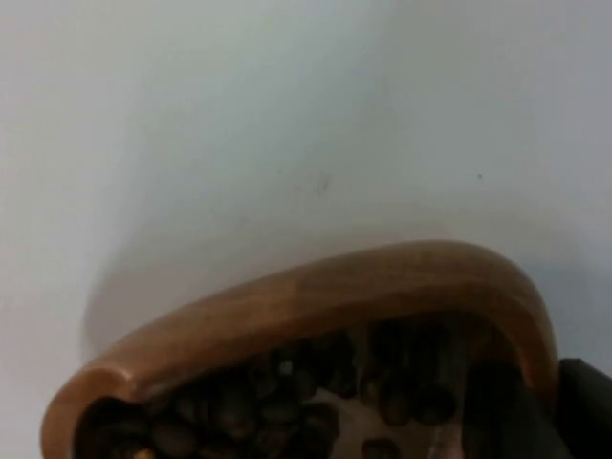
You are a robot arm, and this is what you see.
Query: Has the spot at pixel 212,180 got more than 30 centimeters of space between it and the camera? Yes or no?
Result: No.
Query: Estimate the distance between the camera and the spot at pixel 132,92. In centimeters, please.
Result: Roughly 11.6 centimeters.
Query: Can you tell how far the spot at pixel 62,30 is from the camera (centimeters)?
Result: Roughly 11.3 centimeters.
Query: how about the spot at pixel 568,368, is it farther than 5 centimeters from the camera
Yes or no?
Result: Yes.
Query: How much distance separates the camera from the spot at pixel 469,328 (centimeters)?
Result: Roughly 11.0 centimeters.
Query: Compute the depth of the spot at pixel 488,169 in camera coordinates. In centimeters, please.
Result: Roughly 12.1 centimeters.
